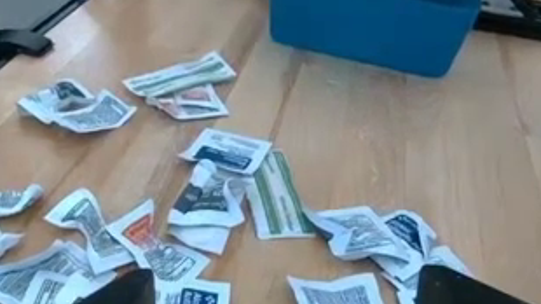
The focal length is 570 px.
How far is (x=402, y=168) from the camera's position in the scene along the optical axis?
1.325 ft

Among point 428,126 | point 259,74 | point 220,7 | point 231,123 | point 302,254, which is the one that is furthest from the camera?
point 220,7

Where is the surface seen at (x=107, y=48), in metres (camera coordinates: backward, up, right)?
(-0.495, 0.091, -0.145)

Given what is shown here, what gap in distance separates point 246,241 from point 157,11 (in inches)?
13.02

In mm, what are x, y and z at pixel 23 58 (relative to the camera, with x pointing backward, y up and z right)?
(-462, 78, -206)

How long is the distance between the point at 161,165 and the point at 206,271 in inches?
3.84

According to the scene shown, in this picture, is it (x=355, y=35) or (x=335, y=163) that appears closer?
(x=335, y=163)

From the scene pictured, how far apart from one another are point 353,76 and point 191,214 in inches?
9.53

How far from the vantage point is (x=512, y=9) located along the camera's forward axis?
0.627m

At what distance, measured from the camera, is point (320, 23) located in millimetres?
521

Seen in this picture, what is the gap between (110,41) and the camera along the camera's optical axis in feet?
1.668

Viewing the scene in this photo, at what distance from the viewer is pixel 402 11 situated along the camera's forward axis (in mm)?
497

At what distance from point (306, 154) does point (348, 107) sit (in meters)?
0.082

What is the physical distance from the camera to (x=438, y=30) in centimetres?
49.9

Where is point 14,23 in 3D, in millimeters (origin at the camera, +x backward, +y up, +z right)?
(-2252, 519, -1039)

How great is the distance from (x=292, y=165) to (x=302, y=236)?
0.071 m

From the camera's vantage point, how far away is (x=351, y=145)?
1.373 ft

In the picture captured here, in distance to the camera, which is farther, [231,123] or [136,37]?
[136,37]

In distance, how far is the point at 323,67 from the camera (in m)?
0.516

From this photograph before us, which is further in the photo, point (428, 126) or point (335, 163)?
point (428, 126)

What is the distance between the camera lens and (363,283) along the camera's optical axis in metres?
0.306

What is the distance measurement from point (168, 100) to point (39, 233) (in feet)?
0.528

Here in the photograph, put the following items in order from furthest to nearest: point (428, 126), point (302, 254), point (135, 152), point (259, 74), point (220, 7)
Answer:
point (220, 7)
point (259, 74)
point (428, 126)
point (135, 152)
point (302, 254)
